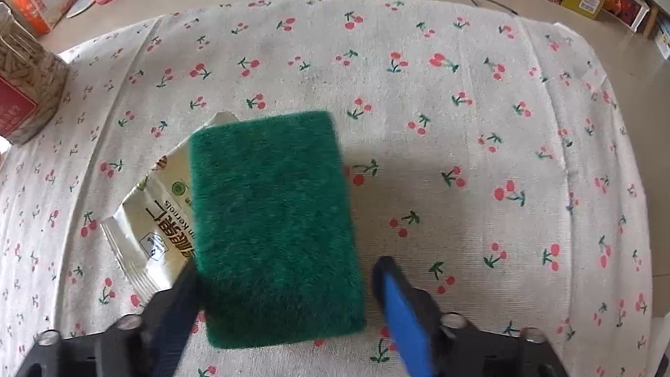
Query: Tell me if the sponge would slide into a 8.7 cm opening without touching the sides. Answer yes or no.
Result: Yes
